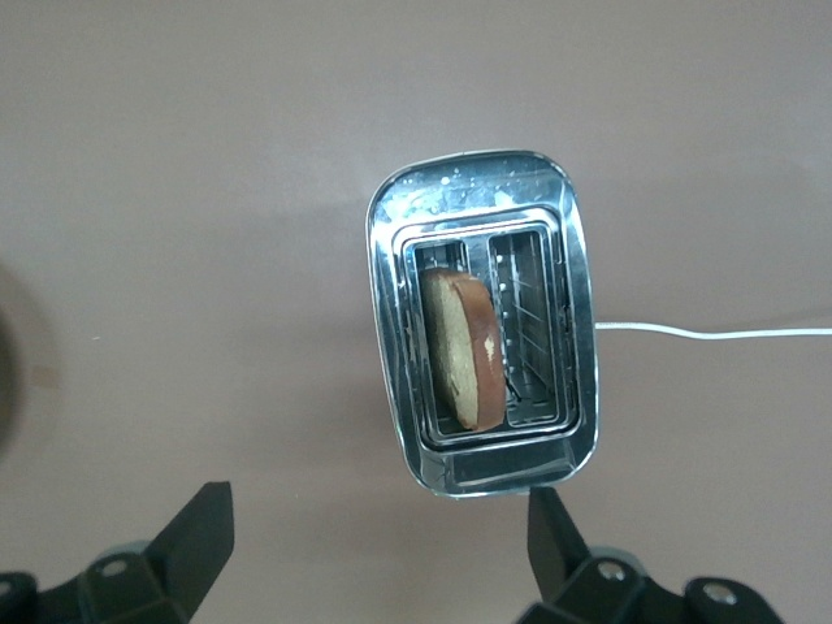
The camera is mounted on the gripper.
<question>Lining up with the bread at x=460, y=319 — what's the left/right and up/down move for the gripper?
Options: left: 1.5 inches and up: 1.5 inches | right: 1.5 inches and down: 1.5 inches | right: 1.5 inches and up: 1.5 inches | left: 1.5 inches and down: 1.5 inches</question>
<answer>right: 1.5 inches and up: 1.5 inches</answer>
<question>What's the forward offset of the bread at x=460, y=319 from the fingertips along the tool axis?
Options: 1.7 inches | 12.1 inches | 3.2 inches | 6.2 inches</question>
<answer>6.2 inches</answer>
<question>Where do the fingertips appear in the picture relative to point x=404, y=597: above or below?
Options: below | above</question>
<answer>above</answer>
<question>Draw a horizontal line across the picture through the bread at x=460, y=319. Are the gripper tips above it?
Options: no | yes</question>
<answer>no</answer>
